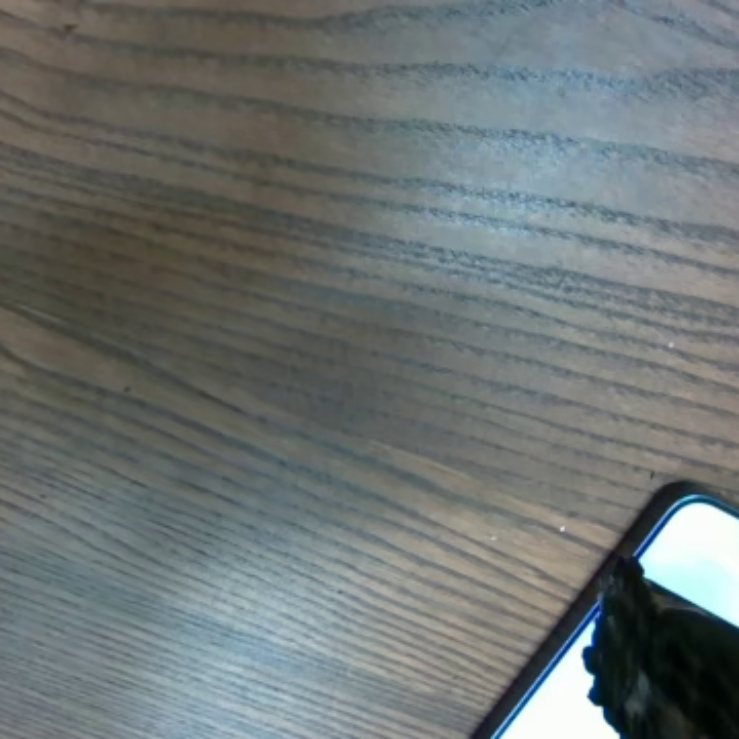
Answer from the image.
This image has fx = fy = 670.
(1) How far forward until the jaws are level with the phone?
a) 1.5cm
b) 0.7cm
c) 3.3cm
d) 7.0cm
Solution: d
(2) My fingers vs the phone: how far apart, left to right?
a) 11.6cm to the left
b) 11.6cm to the right
Solution: b
